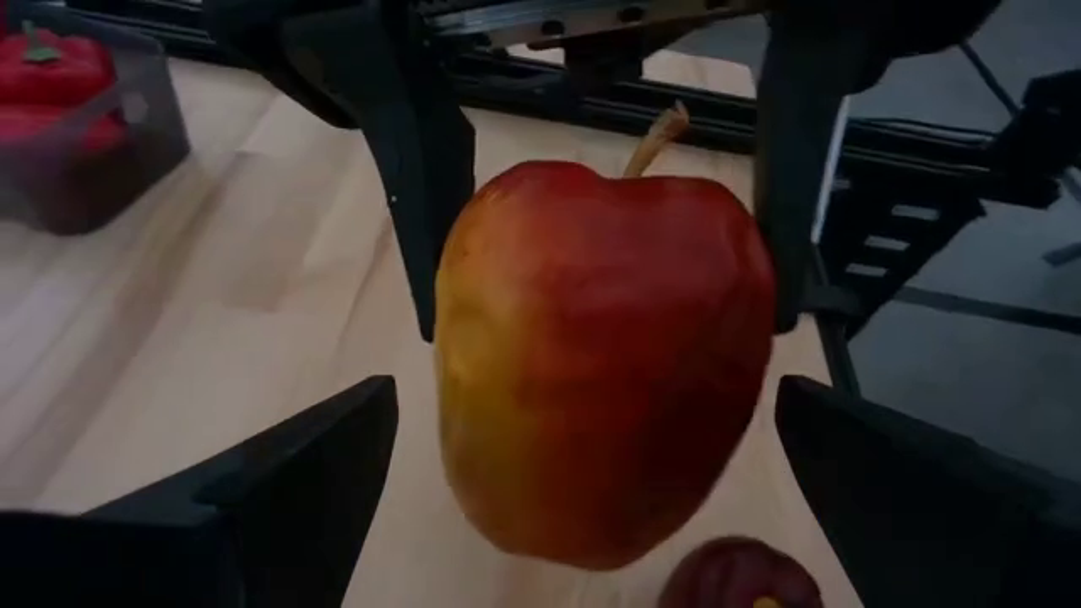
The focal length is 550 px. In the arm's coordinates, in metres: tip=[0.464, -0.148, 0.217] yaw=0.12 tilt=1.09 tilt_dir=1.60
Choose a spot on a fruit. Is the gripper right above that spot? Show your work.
Fruit: pixel (605, 279)
Spot straight below the gripper: (595, 404)
Gap right in the image: about -0.004 m
Gap up in the image: about 0.008 m
Image right, in the arm's axes = (cos(yaw), sin(yaw)) = (cos(0.12), sin(0.12)) = (0.993, 0.120)
Image up, in the arm's axes = (-sin(yaw), cos(yaw)) = (-0.120, 0.993)
Move = gap right * image right + gap up * image up = -0.004 * (0.993, 0.120) + 0.008 * (-0.120, 0.993) = (-0.005, 0.007) m
Goal = tip + move = (0.464, -0.148) + (-0.005, 0.007) = (0.459, -0.141) m
Distance to move = sqrt((-0.005)^2 + 0.007^2) = 0.009 m
Lined up (within 0.02 m)? 0.009 < 0.02, so yes
